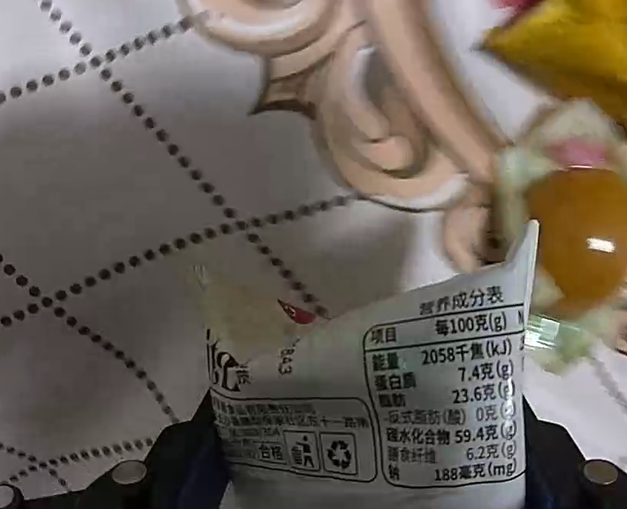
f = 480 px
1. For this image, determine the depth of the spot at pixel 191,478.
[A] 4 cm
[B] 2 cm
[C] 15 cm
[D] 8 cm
D
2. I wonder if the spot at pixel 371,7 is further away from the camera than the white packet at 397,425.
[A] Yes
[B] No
A
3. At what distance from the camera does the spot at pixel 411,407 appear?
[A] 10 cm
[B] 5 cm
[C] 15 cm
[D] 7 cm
D
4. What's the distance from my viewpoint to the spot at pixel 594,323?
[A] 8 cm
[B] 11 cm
B
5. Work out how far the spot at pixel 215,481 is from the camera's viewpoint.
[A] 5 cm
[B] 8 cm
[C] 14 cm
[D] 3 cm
B
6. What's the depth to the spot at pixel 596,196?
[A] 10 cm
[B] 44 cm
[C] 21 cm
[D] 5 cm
A
